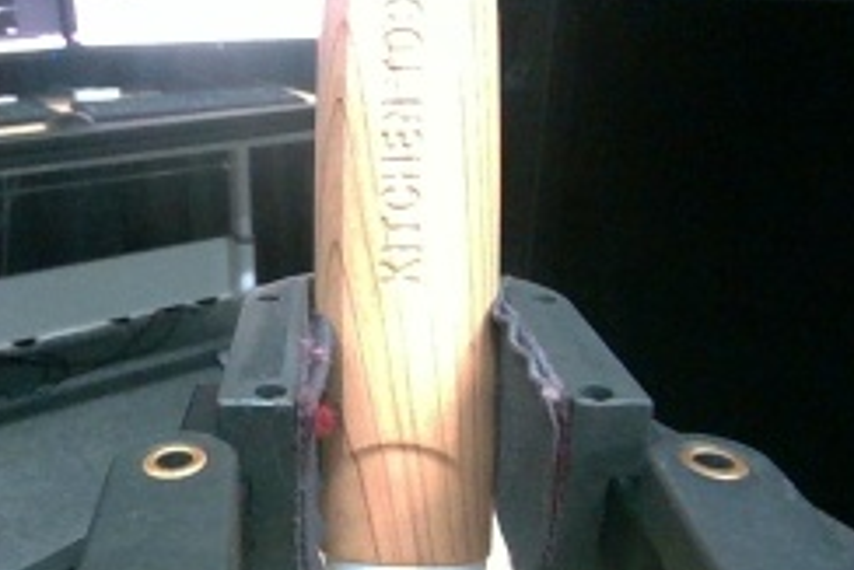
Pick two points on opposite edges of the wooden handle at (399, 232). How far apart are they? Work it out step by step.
Actual span ≈ 2.4 cm
Edges: (316, 232), (495, 232)
Span in the image = 495 - 316 = 179 px
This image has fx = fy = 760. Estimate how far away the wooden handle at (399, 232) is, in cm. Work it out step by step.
Distance = focal length · actual span / span in the image = 760 · 2.4 / 179 = 10.2 cm
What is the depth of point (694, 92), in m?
1.248
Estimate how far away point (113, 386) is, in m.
1.925
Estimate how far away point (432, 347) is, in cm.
9.6
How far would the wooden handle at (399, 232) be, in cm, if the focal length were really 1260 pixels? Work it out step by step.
Distance = focal length · actual span / span in the image = 1260 · 2.4 / 179 = 16.9 cm
